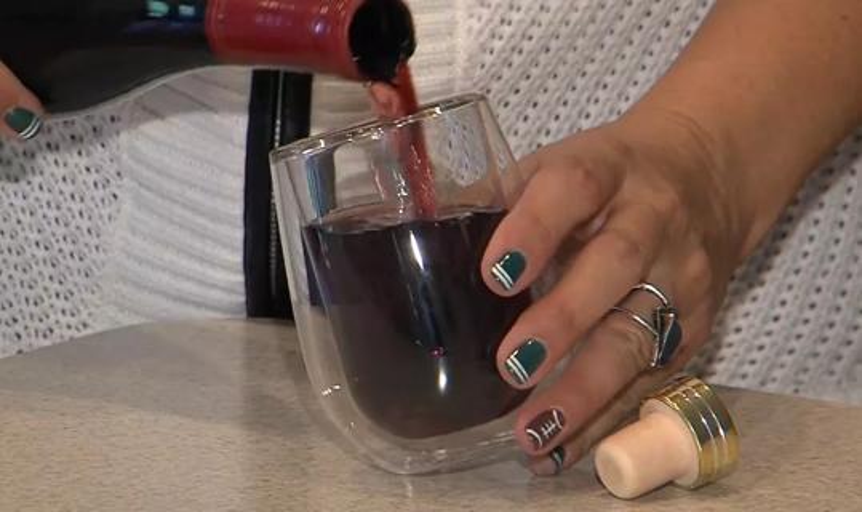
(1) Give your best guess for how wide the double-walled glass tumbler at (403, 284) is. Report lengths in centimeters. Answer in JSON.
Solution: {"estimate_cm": 7.0}
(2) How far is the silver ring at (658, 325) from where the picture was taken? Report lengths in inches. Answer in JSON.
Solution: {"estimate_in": 26.9}
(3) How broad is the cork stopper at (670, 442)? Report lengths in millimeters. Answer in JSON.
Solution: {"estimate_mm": 28}
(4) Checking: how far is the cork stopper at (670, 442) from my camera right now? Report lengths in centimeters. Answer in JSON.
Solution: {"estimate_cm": 63.4}
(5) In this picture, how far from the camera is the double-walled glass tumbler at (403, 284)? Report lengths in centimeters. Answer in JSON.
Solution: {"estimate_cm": 63.5}
